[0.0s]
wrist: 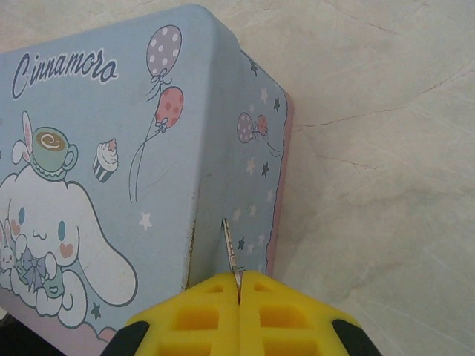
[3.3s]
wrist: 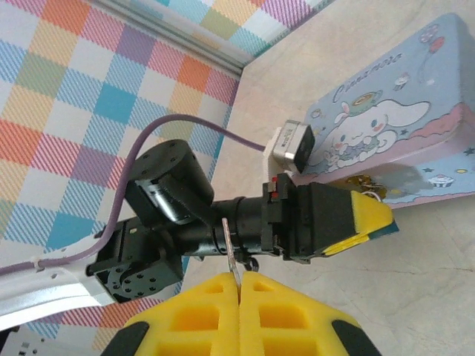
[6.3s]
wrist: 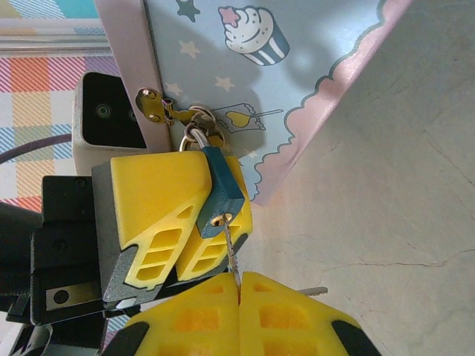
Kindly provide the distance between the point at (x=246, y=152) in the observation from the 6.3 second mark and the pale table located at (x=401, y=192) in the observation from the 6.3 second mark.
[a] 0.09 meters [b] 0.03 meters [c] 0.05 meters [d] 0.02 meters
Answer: a
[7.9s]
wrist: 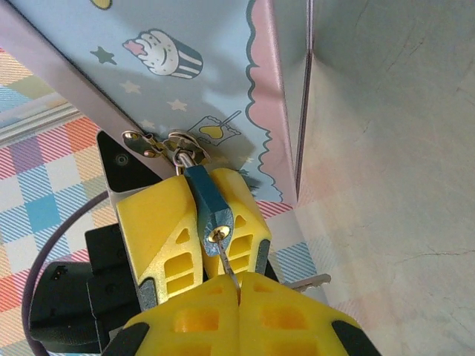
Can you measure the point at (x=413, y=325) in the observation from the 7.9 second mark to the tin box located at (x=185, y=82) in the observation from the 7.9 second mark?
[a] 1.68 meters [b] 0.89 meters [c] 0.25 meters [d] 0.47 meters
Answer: c
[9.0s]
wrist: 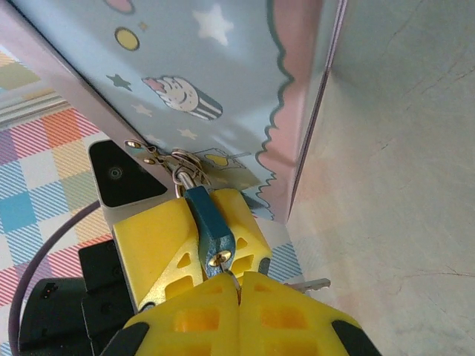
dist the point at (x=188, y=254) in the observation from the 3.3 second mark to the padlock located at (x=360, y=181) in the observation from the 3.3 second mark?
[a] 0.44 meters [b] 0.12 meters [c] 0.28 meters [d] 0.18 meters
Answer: d
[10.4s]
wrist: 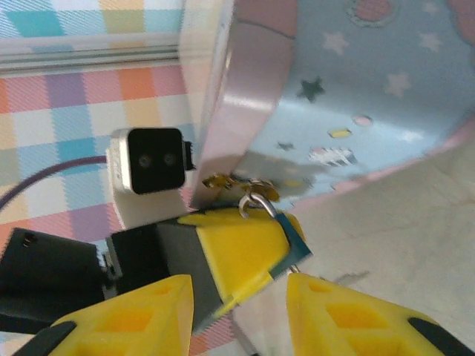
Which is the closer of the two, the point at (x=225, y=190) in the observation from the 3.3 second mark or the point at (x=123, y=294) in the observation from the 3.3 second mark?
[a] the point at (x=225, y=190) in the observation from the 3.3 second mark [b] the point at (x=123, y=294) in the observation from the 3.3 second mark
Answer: b
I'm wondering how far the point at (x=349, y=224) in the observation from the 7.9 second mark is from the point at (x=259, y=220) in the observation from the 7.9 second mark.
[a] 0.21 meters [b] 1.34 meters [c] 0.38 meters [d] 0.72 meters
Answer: a
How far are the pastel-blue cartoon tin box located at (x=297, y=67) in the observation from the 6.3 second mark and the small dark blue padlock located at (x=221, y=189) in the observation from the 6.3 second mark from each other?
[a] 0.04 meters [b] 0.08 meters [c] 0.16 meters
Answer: a
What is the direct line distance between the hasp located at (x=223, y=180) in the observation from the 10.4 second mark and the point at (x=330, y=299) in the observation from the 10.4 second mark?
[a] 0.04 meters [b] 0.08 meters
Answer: b
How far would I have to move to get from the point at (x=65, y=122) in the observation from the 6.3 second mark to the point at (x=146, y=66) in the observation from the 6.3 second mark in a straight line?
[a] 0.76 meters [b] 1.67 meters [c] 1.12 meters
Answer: a
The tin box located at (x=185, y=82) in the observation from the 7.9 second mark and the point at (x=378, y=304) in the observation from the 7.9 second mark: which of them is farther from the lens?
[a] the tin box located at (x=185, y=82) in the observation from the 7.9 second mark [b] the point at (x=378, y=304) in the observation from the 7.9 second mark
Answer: b
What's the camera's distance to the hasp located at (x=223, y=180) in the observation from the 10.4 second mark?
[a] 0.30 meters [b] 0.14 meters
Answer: b
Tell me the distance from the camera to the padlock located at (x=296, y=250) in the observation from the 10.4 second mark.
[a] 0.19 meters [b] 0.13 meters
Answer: b
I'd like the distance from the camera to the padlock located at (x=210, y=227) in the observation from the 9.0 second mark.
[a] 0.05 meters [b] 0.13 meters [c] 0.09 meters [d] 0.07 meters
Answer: c
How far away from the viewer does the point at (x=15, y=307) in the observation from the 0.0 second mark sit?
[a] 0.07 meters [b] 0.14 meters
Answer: b
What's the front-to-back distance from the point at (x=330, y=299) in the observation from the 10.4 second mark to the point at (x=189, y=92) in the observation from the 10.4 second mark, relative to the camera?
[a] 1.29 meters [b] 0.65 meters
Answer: b
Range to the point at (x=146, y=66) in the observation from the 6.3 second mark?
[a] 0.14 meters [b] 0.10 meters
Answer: b
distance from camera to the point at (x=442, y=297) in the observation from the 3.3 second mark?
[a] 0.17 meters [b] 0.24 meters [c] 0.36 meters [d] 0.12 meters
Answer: b
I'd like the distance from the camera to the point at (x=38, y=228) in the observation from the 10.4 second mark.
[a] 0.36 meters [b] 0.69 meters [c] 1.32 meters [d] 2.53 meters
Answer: b
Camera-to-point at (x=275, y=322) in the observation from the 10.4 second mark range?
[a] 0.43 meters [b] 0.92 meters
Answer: a
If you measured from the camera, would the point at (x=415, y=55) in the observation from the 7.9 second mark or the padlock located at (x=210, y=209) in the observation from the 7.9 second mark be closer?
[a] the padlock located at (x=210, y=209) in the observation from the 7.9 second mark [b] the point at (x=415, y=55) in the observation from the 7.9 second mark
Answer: a
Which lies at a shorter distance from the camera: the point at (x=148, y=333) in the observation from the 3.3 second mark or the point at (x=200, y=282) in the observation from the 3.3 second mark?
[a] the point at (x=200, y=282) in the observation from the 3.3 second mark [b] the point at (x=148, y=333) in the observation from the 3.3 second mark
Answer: b
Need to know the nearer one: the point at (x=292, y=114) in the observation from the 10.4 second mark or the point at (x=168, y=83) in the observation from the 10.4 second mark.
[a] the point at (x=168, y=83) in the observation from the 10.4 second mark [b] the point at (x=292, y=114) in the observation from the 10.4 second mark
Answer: b
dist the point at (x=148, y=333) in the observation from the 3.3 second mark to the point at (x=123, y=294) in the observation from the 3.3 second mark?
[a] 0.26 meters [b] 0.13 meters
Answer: a
